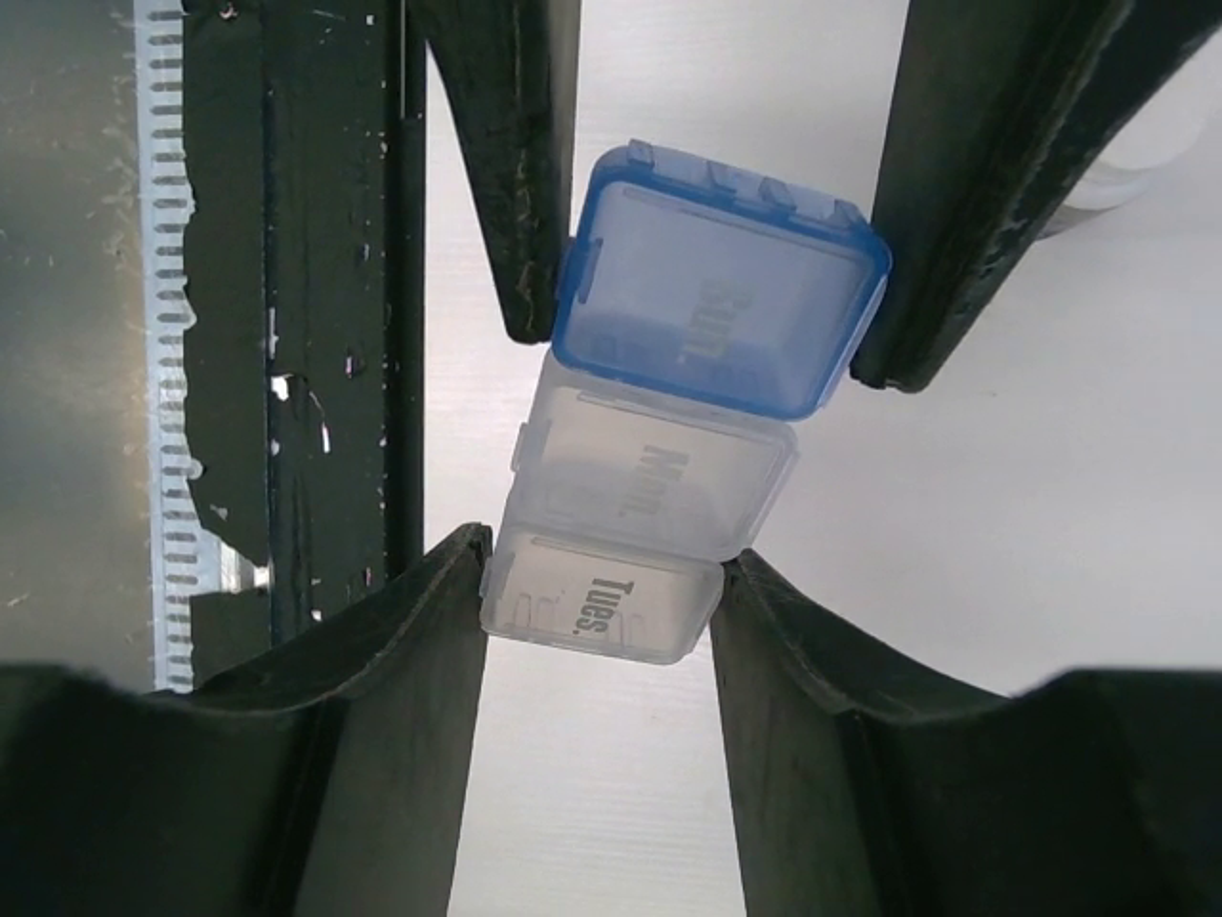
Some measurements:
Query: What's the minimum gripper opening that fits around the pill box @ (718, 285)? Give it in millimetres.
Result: 40 millimetres
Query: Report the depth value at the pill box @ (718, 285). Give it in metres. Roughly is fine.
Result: 0.10 metres
